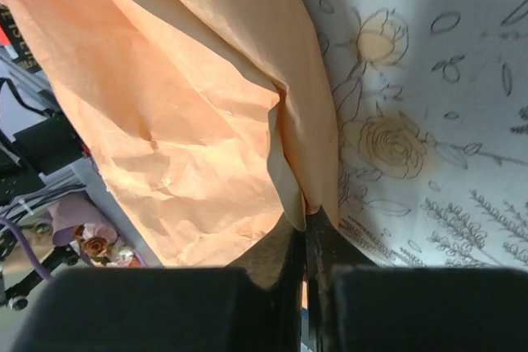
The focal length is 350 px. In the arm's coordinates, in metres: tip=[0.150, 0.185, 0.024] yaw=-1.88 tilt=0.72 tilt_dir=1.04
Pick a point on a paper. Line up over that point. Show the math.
Paper: at (172, 45)
Going straight down, the gripper lands at: (335, 177)
Gap right in the picture ≈ -0.048 m
Gap up in the picture ≈ 0.061 m
Picture right, in the arm's axes = (cos(yaw), sin(yaw)) = (cos(-1.88), sin(-1.88)) = (-0.304, -0.953)
Picture up, in the arm's axes = (-sin(yaw), cos(yaw)) = (0.953, -0.304)
Move = gap right × picture right + gap up × picture up = -0.048 × (-0.304, -0.953) + 0.061 × (0.953, -0.304) = (0.073, 0.027) m
New position = tip + move = (0.150, 0.185) + (0.073, 0.027) = (0.223, 0.212) m
Length of the move = √(0.073² + 0.027²) = 0.078 m
Already lined up (within 0.02 m)? 0.078 ≥ 0.02, so no
